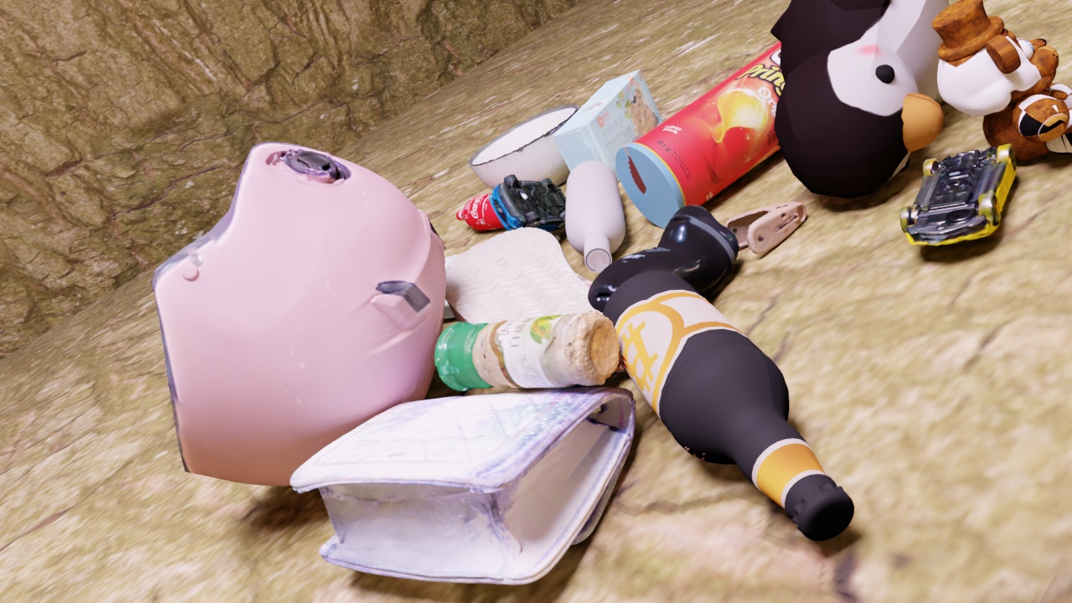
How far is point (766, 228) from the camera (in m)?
0.530
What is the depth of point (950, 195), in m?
0.433
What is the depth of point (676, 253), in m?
0.474
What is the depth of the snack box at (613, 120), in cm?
89.0
